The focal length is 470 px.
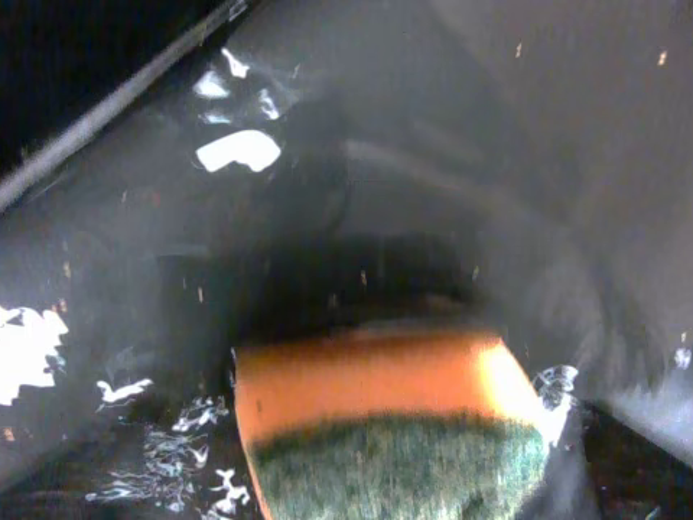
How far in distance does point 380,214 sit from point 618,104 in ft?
0.197

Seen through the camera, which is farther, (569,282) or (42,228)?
(569,282)

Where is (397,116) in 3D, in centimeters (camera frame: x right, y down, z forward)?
(1.1, -2.9, 9.5)

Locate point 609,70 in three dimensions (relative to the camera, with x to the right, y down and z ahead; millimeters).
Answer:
(58, -42, 100)

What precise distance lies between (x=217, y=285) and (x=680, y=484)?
0.083 m

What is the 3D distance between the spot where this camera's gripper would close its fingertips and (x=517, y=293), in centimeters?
4.8

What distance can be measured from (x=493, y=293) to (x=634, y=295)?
0.040 m

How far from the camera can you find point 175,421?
0.331 ft

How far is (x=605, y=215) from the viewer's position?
0.357ft

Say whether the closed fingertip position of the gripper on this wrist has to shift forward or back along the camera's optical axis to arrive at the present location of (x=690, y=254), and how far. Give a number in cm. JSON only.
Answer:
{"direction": "forward", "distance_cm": 2.0}

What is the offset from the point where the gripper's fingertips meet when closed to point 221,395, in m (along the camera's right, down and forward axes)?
(-0.030, -0.006, 0.005)

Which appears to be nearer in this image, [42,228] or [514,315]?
[42,228]

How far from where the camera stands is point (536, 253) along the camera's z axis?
0.355 ft

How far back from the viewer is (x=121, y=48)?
84 millimetres

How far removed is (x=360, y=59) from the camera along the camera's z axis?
0.091m

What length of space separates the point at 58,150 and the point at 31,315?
3.3 cm

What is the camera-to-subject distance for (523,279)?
0.109 m

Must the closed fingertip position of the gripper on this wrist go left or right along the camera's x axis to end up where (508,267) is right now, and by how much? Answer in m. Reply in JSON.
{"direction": "right", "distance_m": 0.034}

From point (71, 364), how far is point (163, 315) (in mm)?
22

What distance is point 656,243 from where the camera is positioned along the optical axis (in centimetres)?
11.3

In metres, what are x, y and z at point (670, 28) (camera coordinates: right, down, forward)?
(0.072, -0.051, 0.099)

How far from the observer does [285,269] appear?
0.097 m

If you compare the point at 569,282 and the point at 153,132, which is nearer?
the point at 153,132

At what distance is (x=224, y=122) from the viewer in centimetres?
9.0

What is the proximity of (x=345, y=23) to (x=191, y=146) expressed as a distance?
37 millimetres
